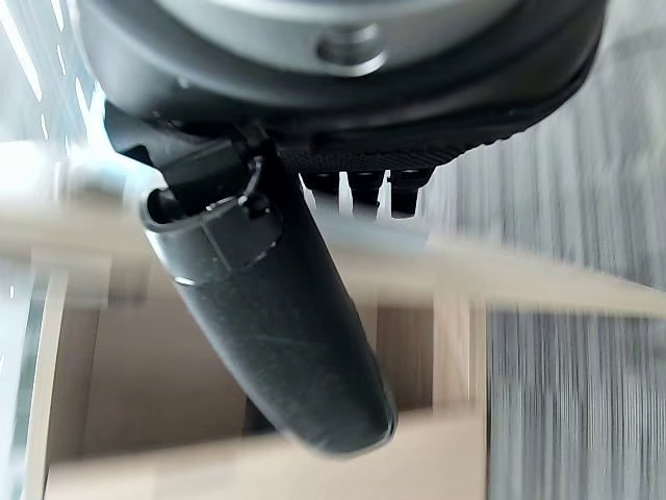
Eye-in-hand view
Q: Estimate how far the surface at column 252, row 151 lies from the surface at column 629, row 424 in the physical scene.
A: 0.731 m.
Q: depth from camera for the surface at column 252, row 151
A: 0.059 m.
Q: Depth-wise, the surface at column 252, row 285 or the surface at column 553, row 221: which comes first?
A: The surface at column 252, row 285.
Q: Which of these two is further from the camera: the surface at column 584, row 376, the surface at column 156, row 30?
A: The surface at column 584, row 376.
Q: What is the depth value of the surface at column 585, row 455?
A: 0.552 m.
